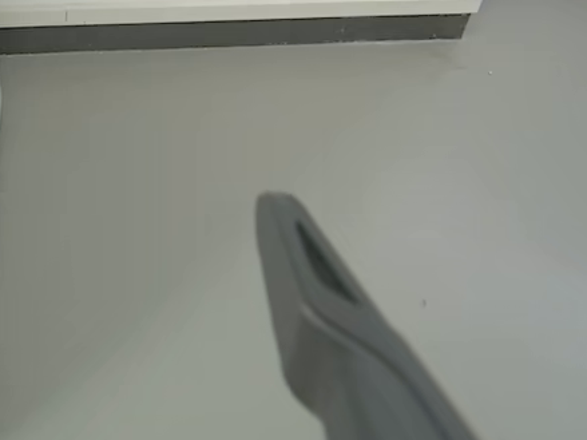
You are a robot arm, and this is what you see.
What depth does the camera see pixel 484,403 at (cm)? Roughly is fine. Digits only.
64
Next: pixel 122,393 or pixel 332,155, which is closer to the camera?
pixel 122,393
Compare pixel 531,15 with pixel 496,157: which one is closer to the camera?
pixel 496,157
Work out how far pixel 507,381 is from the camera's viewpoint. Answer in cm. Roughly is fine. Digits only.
66
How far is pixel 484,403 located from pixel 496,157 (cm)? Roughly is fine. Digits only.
35
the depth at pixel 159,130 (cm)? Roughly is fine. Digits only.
82
